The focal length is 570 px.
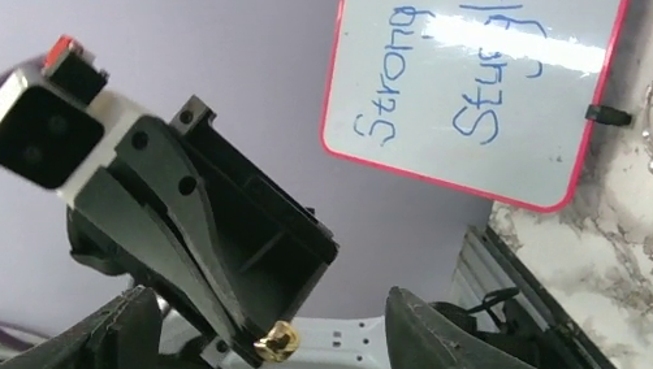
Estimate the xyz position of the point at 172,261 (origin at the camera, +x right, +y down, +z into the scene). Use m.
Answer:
(-0.056, 0.028, 0.199)

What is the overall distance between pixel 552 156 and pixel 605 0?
0.461ft

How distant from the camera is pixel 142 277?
0.788 ft

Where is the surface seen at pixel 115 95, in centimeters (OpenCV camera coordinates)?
(-10.1, -4.3, 26.7)

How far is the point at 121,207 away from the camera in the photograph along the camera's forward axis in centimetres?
22.3

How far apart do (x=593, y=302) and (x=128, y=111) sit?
44.4 cm

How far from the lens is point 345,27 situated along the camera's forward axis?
2.194 ft

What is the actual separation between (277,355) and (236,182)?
3.93 inches

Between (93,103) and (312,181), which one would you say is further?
(312,181)

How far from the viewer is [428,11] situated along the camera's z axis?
23.96 inches

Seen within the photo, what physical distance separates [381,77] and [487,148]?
145 millimetres

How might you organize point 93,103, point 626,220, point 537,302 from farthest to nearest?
point 537,302, point 626,220, point 93,103

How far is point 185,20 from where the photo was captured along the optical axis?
2.502 ft

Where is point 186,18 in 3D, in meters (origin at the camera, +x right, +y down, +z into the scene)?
(-0.188, -0.222, 0.762)

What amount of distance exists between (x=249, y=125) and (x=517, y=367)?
2.422 ft

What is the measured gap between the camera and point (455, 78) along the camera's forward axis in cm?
59.7

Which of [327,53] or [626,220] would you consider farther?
[327,53]

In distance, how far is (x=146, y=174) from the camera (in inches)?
8.83

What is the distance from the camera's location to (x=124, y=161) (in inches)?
9.22

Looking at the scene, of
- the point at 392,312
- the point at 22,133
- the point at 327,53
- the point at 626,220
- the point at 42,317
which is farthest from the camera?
the point at 42,317

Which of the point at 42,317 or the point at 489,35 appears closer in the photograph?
the point at 489,35

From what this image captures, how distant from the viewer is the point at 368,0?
0.648 m

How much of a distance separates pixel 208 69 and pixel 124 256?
58.2 centimetres
